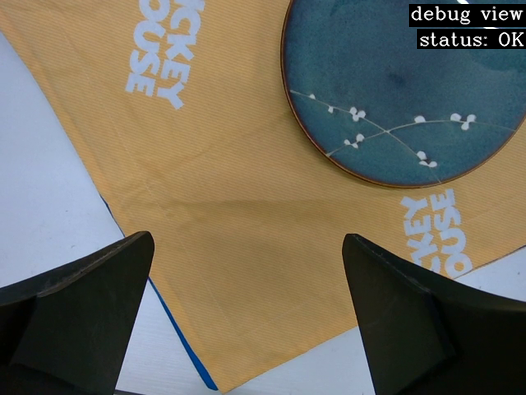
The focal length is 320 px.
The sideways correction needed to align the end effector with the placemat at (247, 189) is 7mm to the left.
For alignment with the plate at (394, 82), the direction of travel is right.
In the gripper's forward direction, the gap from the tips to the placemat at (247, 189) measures 110mm.
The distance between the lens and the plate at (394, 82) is 276mm.
